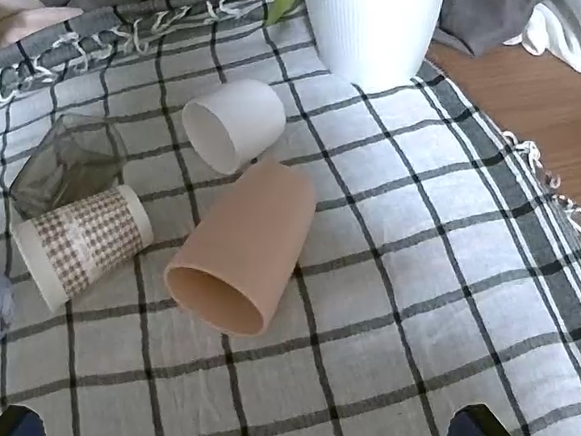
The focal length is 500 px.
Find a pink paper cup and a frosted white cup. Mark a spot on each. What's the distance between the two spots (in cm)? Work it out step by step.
Pink paper cup: at (230, 271), depth ~ 29.0 cm
Frosted white cup: at (235, 122), depth ~ 37.2 cm
Offset in the image plane ~ 11.4 cm
Depth offset = 37.2 - 29.0 = 8.2 cm
Distance = sqrt(offset in the image plane**2 + depth offset**2) = sqrt(11.4**2 + 8.2**2) = 14.0 cm
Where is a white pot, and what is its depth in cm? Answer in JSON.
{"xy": [374, 6], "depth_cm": 36.8}
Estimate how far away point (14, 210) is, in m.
0.439
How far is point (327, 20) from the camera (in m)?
0.411
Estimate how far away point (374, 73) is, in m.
0.444
